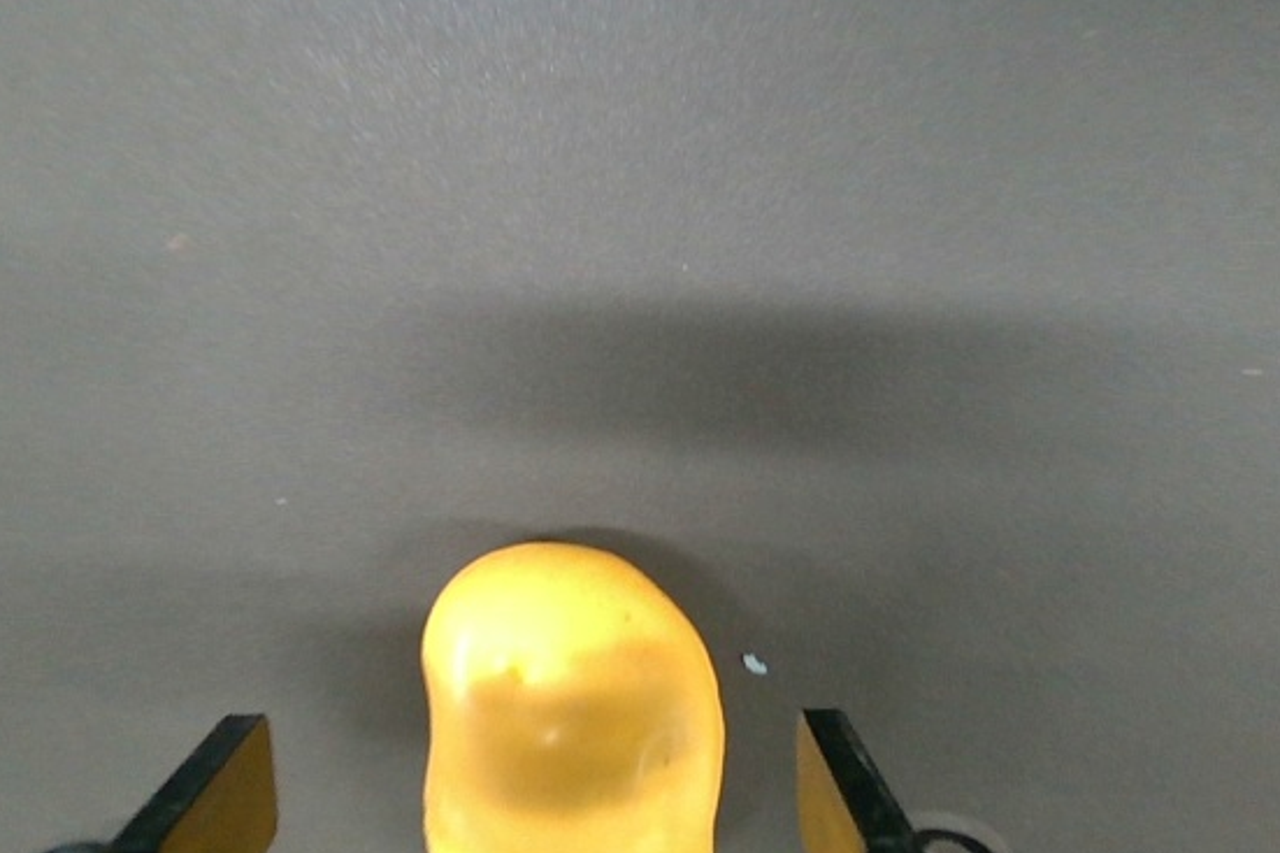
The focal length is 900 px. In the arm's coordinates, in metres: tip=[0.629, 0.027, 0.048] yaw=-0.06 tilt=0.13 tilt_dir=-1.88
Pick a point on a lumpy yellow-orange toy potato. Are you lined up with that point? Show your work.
Lumpy yellow-orange toy potato: at (574, 710)
Going straight down, the gripper lands at: (539, 761)
Gap right in the picture ≈ 0.007 m
Gap up in the picture ≈ 0.009 m
Picture right, in the arm's axes = (cos(yaw), sin(yaw)) = (cos(-0.06), sin(-0.06)) = (0.998, -0.060)
Picture up, in the arm's axes = (-sin(yaw), cos(yaw)) = (0.060, 0.998)
Move = gap right × picture right + gap up × picture up = 0.007 × (0.998, -0.060) + 0.009 × (0.060, 0.998) = (0.008, 0.009) m
Goal = tip + move = (0.629, 0.027) + (0.008, 0.009) = (0.637, 0.036) m
Length of the move = √(0.008² + 0.009²) = 0.012 m
Lined up (within 0.02 m)? 0.012 < 0.02, so yes
